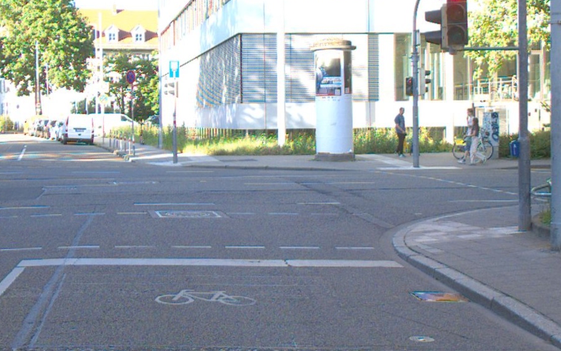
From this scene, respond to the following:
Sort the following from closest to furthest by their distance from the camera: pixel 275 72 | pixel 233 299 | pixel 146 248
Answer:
1. pixel 233 299
2. pixel 146 248
3. pixel 275 72

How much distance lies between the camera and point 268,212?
1689cm

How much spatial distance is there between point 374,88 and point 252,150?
30.5 ft

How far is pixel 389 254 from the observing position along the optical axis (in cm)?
1233

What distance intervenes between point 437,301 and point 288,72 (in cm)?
3843

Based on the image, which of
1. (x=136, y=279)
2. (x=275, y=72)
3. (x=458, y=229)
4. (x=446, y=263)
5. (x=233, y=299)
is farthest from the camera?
(x=275, y=72)

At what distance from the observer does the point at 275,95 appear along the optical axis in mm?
47250

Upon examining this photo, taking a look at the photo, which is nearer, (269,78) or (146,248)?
(146,248)

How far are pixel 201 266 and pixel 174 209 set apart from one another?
6309 mm

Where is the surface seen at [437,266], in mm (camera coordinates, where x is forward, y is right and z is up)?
(11136, 1697, -925)

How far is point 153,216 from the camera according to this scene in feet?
52.5

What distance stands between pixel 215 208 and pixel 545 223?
20.8 ft

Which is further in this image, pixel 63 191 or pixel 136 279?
pixel 63 191

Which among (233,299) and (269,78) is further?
(269,78)

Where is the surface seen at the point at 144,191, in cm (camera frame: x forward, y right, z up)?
(2143, -290, -33)

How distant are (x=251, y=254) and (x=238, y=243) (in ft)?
3.36

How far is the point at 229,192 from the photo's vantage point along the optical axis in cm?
2119

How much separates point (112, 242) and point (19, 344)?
5.89m

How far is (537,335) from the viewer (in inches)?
318

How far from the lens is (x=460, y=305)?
29.9 ft

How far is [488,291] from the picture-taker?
9514 millimetres

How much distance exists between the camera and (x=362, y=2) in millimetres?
47760

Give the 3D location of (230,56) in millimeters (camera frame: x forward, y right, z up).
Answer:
(50620, -2540, 5725)
